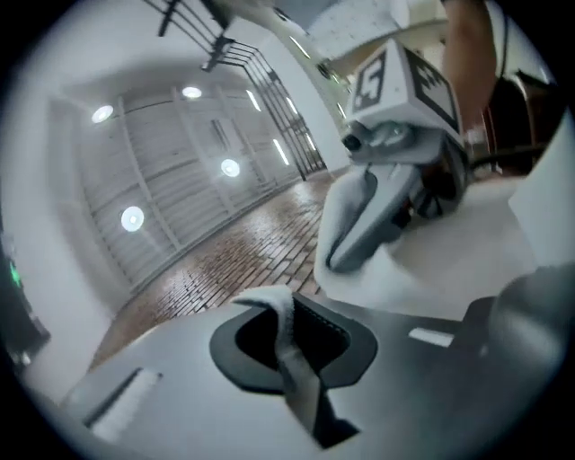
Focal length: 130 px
Prompt: Report the depth value at pixel column 220, row 260. (Unit: cm)
Response: roughly 100 cm

Prompt: At what distance from the camera does pixel column 230, row 139 appear in cm?
Response: roughly 402 cm

Prompt: Quick one: depth of pixel column 262, row 273 in cm?
Response: roughly 57 cm

